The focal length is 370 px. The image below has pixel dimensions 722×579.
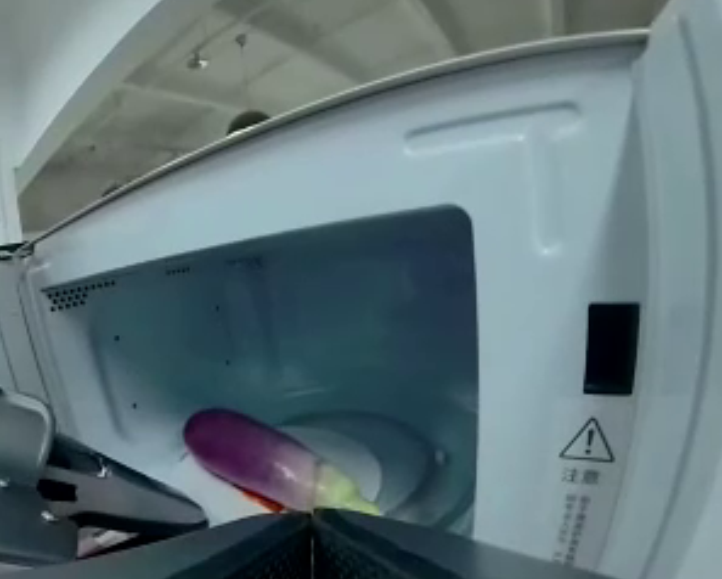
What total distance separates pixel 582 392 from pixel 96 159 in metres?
6.063

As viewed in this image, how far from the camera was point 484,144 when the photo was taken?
8.2cm

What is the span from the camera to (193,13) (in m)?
1.363

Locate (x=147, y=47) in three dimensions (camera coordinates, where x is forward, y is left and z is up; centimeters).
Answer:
(149.8, 103.4, 125.1)

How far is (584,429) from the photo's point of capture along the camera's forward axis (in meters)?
0.079

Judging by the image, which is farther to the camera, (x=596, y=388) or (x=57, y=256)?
(x=57, y=256)

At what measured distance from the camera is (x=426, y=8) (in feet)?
11.660

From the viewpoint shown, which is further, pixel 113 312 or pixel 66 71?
pixel 66 71

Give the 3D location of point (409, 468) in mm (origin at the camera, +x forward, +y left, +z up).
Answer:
(252, -38, -132)

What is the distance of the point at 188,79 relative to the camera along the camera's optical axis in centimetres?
369.7

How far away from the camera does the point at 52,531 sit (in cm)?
8.7

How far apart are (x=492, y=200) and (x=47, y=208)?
586.2cm

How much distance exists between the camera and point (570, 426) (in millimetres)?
81

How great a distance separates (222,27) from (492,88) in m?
4.125

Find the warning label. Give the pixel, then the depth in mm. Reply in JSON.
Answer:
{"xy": [587, 456], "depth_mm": 79}

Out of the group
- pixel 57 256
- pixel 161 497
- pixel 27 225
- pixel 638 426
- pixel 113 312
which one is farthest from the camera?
pixel 27 225

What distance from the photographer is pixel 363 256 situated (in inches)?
14.63

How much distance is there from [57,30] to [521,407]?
126.39 inches
